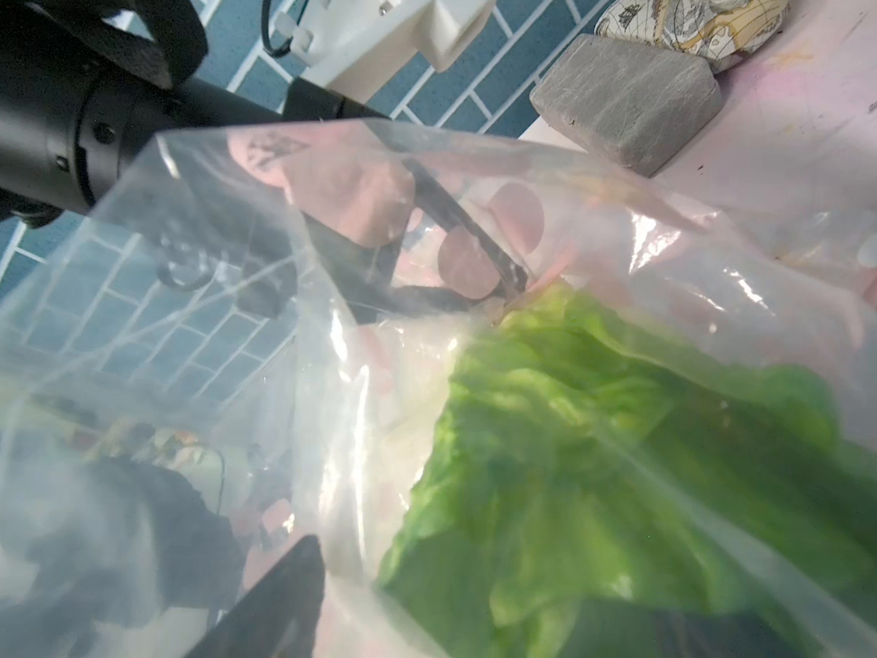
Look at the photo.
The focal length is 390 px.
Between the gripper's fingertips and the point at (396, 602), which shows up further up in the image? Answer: the gripper's fingertips
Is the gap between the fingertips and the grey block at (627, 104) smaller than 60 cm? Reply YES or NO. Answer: YES
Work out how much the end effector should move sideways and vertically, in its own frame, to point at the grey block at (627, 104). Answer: right 9.8 cm / up 9.4 cm
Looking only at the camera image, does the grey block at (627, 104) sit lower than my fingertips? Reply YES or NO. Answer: NO
